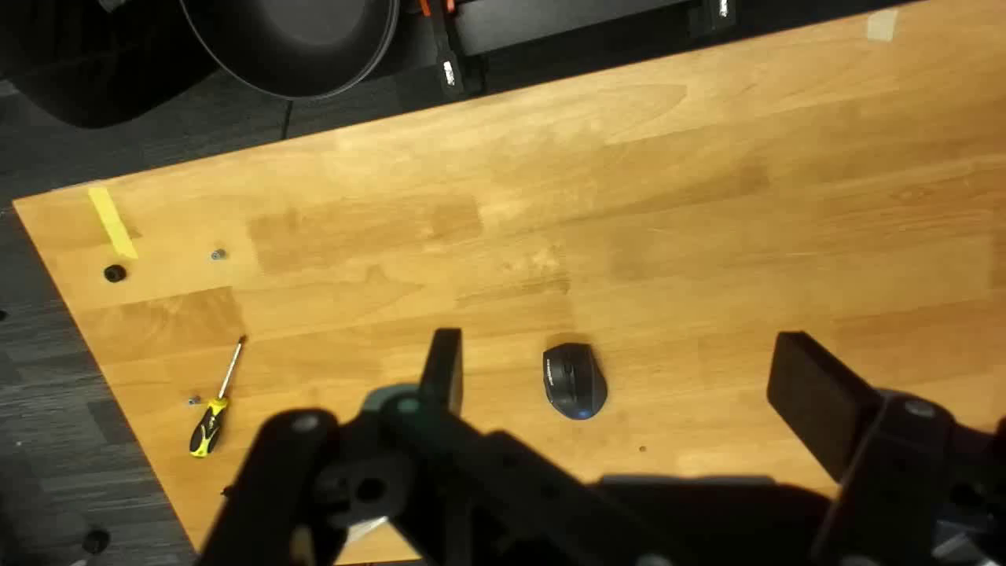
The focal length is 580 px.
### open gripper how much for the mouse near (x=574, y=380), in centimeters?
7.0 cm

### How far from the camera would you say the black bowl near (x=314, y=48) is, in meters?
0.685 m

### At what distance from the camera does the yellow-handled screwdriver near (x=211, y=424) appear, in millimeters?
755 mm

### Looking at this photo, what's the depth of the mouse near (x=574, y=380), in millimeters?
660 mm

